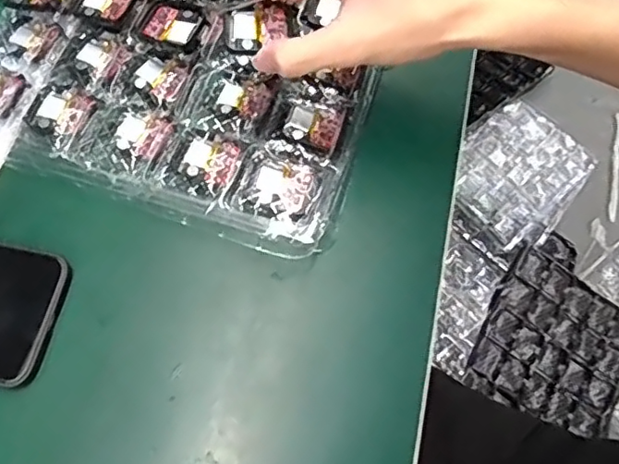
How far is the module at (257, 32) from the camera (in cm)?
36.8
